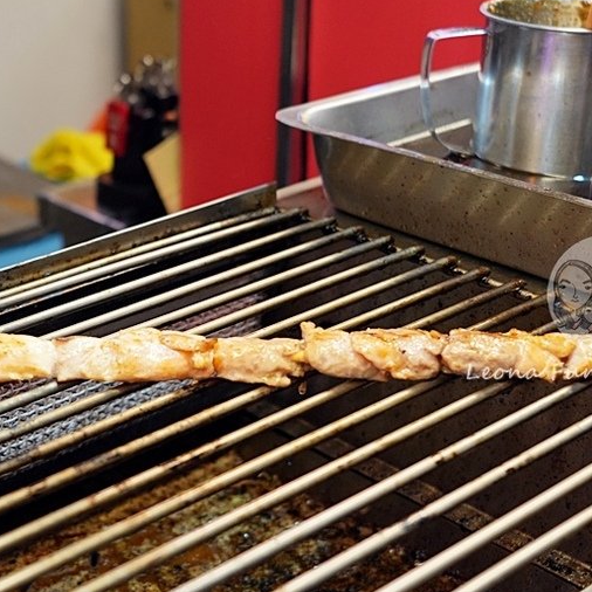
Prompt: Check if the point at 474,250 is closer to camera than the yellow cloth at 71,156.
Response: Yes.

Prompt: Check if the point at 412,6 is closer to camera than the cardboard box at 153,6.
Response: Yes.

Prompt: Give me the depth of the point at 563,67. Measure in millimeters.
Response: 714 millimeters.

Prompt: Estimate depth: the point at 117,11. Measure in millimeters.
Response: 1821 millimeters.

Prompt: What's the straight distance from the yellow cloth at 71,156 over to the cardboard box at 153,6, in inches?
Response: 9.4 inches.

